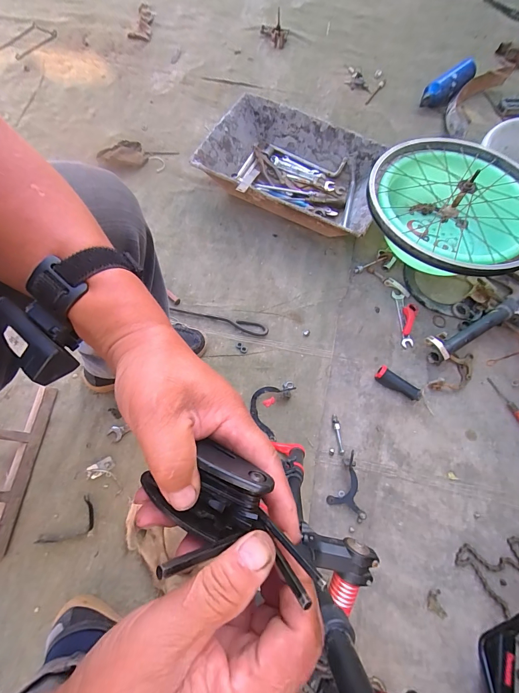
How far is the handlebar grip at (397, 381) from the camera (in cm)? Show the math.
Endpoints: (377, 371), (419, 400)
Actual size: about 11.4 cm
Apparent size = sqrt((419 - 377)^2 + (400 - 371)^2) = 51 px
Focal length: about 320 px
Distance = focal length * actual size / apparent size = 320 * 11.4 / 51 = 71.5 cm
